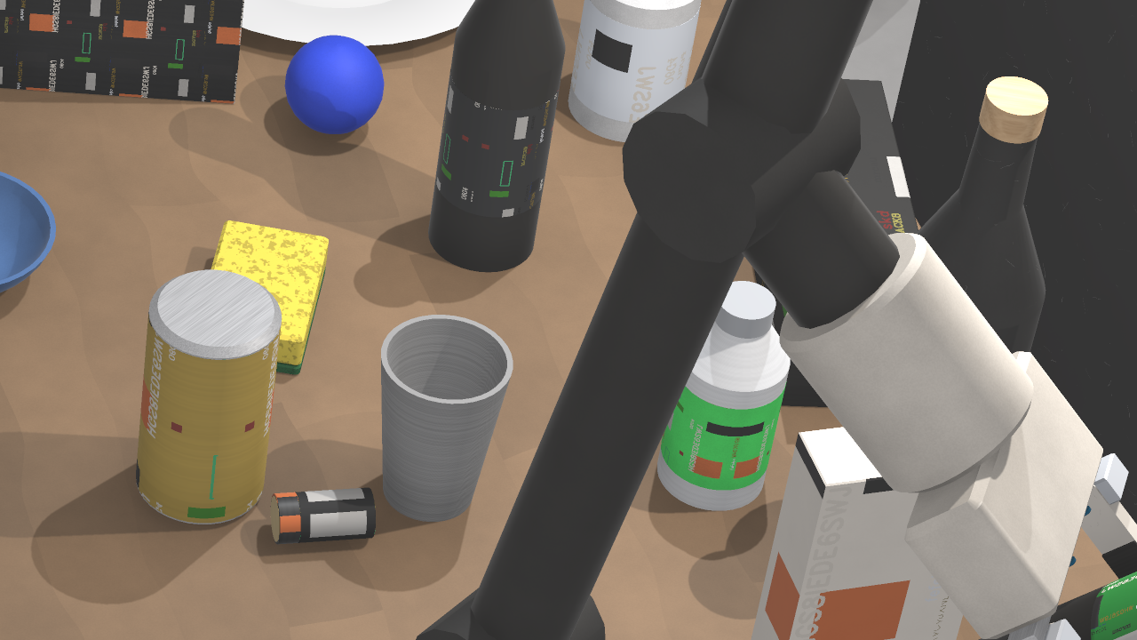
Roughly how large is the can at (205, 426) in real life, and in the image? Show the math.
Actual span: about 13.3 cm
Endpoints: (197, 524), (218, 270)
Apparent span = sqrt((218 - 197)^2 + (524 - 270)^2) = 255 px
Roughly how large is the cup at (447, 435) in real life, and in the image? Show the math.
Actual span: about 10.7 cm
Endpoints: (447, 315), (447, 519)
Apparent span = 519 - 315 = 204 px
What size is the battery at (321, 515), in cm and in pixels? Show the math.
Actual span: about 5.3 cm
Endpoints: (271, 519), (375, 512)
Apparent span = sqrt((375 - 271)^2 + (519 - 512)^2) = 104 px
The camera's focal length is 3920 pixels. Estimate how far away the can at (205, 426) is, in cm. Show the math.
Distance from the camera = focal length * actual span / apparent span = 3920 * 13.3 / 255 = 204.5 cm
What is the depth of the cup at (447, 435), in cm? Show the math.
Distance from the camera = focal length * actual span / apparent span = 3920 * 10.7 / 204 = 205.6 cm
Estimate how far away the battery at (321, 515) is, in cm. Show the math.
Distance from the camera = focal length * actual span / apparent span = 3920 * 5.3 / 104 = 199.8 cm
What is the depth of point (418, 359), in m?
2.02
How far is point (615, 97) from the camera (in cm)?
226.7
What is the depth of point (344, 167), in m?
2.24
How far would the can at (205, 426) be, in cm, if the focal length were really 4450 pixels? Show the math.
Distance from the camera = focal length * actual span / apparent span = 4450 * 13.3 / 255 = 232.1 cm
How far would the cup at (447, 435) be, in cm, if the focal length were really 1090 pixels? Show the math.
Distance from the camera = focal length * actual span / apparent span = 1090 * 10.7 / 204 = 57.2 cm
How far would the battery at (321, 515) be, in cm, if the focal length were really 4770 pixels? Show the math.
Distance from the camera = focal length * actual span / apparent span = 4770 * 5.3 / 104 = 243.1 cm
